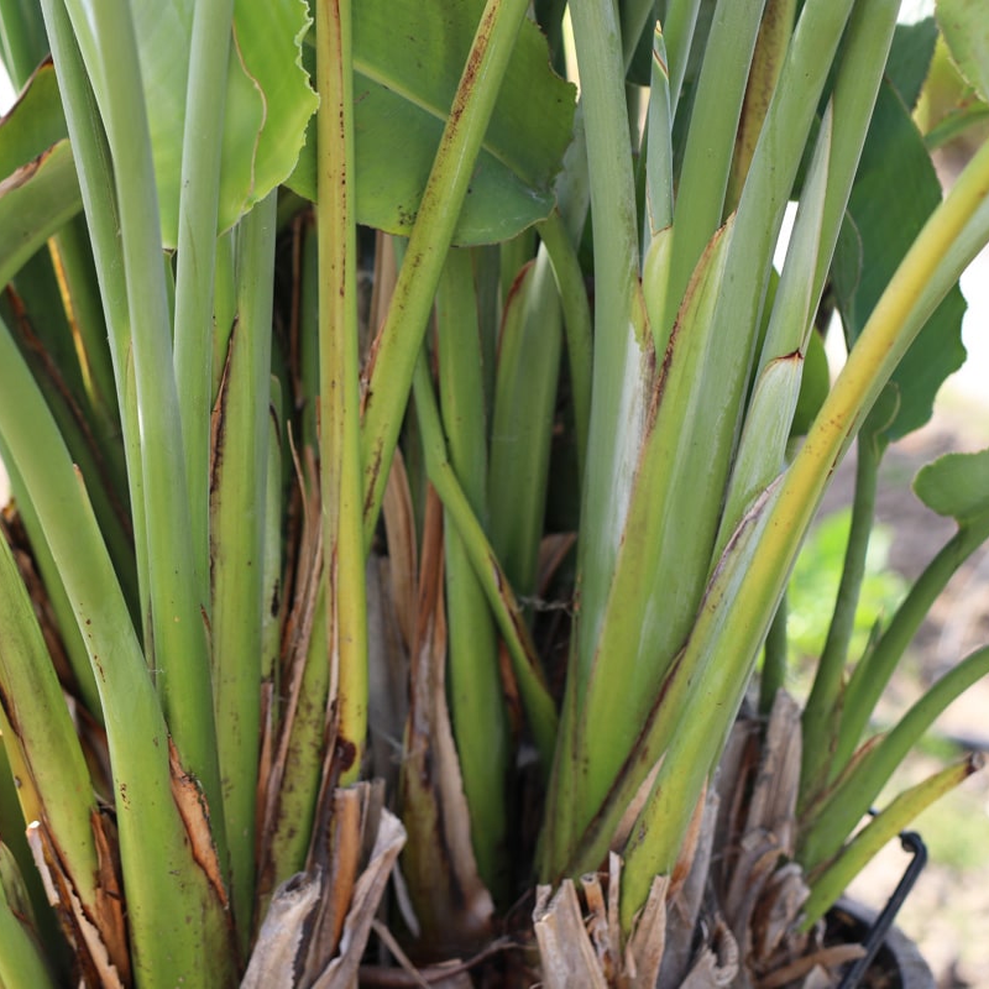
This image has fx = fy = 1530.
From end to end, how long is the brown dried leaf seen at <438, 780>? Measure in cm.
18.3 centimeters
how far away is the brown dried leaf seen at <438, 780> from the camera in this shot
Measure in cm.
60.5 centimeters
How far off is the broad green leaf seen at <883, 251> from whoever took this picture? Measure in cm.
61.4 centimeters
